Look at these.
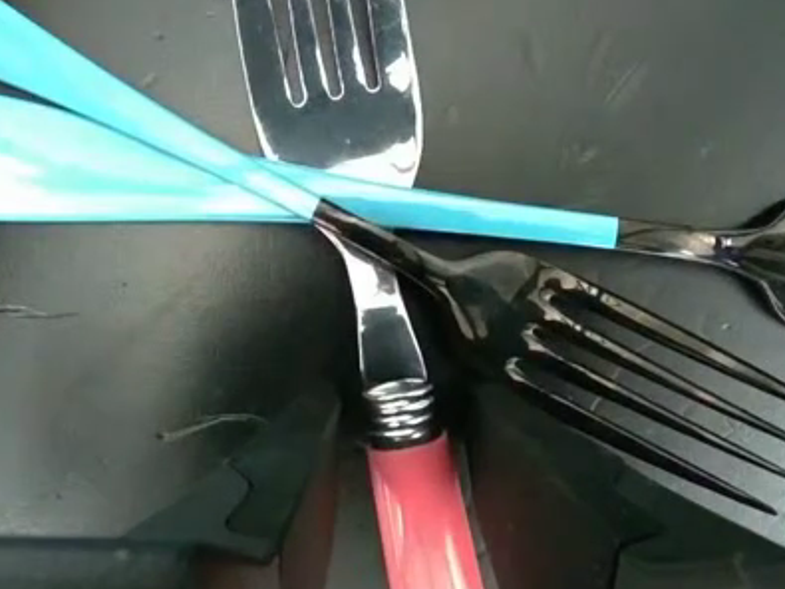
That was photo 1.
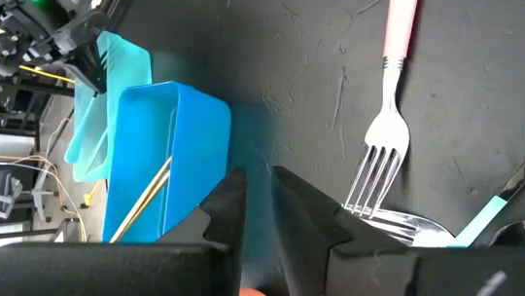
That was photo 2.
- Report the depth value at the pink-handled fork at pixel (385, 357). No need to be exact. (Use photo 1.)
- ~10 cm
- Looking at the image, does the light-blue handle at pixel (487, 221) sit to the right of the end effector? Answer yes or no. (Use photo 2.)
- yes
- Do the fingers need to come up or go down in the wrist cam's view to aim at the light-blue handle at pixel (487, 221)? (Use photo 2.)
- down
